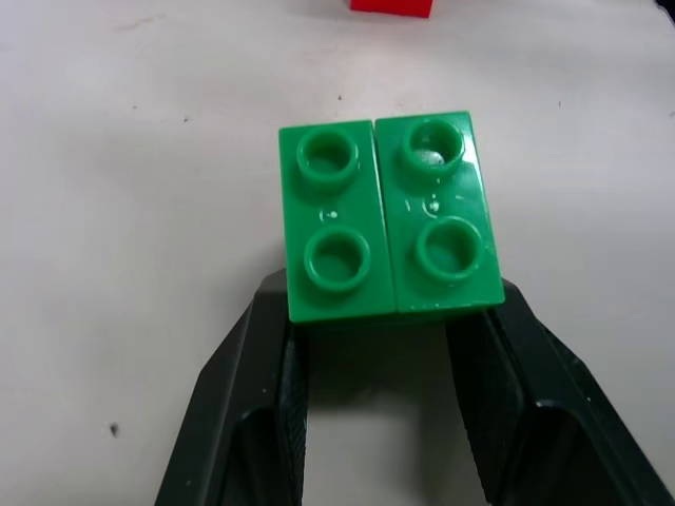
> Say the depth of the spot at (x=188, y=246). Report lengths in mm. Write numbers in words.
One hundred eleven millimetres.
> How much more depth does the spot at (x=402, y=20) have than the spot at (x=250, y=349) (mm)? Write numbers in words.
Eighty-six millimetres.
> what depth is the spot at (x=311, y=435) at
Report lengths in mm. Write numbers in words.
Eighty-seven millimetres.
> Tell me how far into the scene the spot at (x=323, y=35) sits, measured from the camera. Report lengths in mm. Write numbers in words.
One hundred fifty-one millimetres.
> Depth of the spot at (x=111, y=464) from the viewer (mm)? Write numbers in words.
Eighty-seven millimetres.
